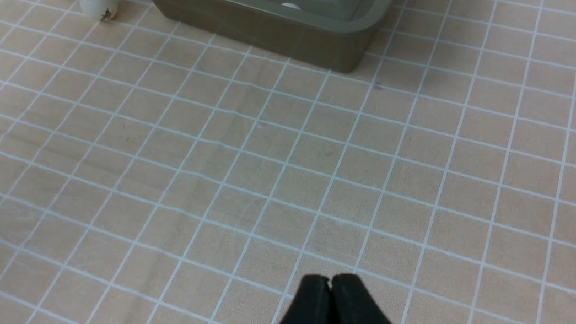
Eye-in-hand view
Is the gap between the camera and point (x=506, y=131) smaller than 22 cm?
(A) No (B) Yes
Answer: (A)
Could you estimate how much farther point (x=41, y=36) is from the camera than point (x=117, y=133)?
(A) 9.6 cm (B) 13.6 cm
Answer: (A)
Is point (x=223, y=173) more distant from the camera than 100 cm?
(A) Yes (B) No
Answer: (B)
